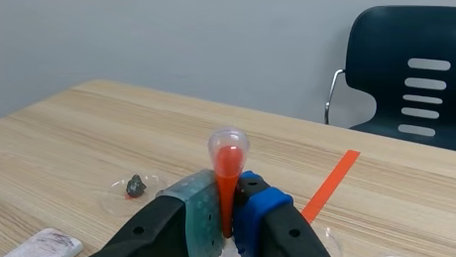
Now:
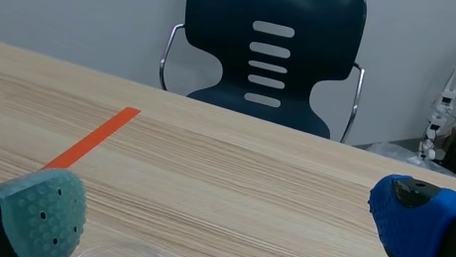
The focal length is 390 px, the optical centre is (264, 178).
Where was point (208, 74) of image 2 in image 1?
[360, 111]
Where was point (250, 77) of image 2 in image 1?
[403, 110]
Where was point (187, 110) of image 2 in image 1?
[395, 148]
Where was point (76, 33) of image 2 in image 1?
[250, 87]
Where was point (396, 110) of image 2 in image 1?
out of view
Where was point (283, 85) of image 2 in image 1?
[437, 115]
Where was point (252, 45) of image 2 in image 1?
[407, 80]
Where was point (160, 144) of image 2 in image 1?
[388, 179]
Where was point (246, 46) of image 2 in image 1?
[401, 82]
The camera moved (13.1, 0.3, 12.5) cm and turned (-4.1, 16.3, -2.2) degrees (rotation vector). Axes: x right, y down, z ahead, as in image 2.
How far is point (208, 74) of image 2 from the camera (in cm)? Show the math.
Same point in image 1: (360, 111)
Lens distortion: small
With the camera's turn undone = (360, 111) rotated by (4.1, -16.3, 2.2) degrees = (251, 86)
Disparity in x = 251 − 208 = 43 px
Pixels from centre = 251 − 264 = -13 px
Depth = (focal length × move right − pixels from centre × move ahead) / disparity = (390 × 13.1 − (-13) × 12.5) / 43 = (5109 − (-162.5)) / 43 = 5271.5 / 43 = 122.6 cm
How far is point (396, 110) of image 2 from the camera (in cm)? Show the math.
Same point in image 1: out of view, so can't triangulate
Depth by eye ≈ 161.0 cm
